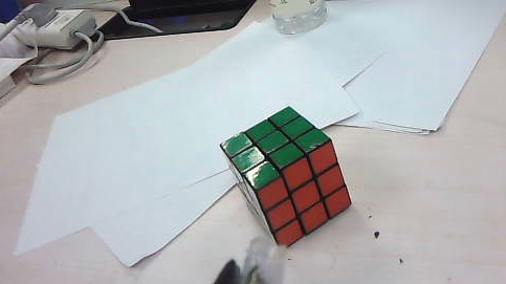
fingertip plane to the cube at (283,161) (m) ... 0.158
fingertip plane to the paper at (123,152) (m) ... 0.285
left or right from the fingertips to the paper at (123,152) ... left
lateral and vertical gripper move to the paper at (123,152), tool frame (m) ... 0.151 to the left; 0.211 down
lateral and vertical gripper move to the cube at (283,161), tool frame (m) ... 0.004 to the right; 0.110 down
